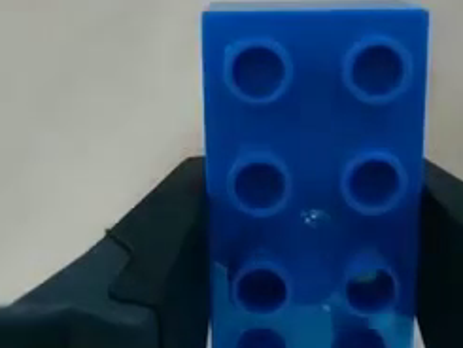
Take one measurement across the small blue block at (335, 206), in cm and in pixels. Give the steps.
Actual size ≈ 3.0 cm
Edges: (210, 206), (418, 206)
Apparent size = 418 − 210 = 208 px
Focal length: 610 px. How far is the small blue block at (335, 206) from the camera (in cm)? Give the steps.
Distance from the camera = focal length × actual size / apparent size = 610 × 3.0 / 208 = 8.8 cm
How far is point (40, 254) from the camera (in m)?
0.199
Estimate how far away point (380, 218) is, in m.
0.087
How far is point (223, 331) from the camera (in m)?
0.090
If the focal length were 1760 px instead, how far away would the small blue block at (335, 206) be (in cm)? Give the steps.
Distance from the camera = focal length × actual size / apparent size = 1760 × 3.0 / 208 = 25.4 cm
